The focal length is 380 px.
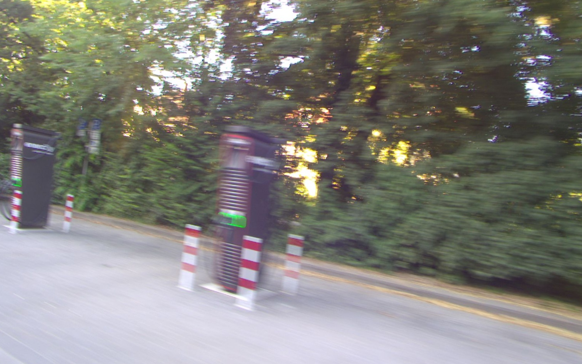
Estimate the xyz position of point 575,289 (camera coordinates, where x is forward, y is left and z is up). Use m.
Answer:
(7.20, -5.22, -1.90)

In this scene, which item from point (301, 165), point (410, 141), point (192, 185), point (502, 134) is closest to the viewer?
point (502, 134)

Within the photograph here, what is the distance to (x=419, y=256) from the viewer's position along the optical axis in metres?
8.10

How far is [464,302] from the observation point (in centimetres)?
663

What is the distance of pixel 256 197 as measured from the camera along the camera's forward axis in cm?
564

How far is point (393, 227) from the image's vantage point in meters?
8.21

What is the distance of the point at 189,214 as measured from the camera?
36.2 ft

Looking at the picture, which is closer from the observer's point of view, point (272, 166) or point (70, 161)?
point (272, 166)

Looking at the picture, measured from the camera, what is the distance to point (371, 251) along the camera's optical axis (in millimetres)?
9799

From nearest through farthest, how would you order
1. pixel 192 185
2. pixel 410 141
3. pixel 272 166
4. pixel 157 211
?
pixel 272 166 → pixel 410 141 → pixel 192 185 → pixel 157 211

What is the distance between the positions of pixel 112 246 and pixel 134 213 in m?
4.48

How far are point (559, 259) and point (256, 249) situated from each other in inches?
217

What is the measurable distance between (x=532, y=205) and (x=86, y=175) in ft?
44.1

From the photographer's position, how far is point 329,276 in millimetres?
7738

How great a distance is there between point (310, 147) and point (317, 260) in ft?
8.74

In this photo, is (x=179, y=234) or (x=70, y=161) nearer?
(x=179, y=234)

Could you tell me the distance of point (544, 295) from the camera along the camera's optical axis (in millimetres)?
7433

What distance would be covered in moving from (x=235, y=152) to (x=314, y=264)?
371cm

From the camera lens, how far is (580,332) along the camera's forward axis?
230 inches

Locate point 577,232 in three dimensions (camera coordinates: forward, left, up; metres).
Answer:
(6.78, -4.92, -0.84)

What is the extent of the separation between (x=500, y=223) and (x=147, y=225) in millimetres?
9206

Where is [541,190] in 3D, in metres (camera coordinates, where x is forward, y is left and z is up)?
(6.92, -4.39, -0.16)

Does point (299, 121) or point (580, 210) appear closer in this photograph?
point (580, 210)
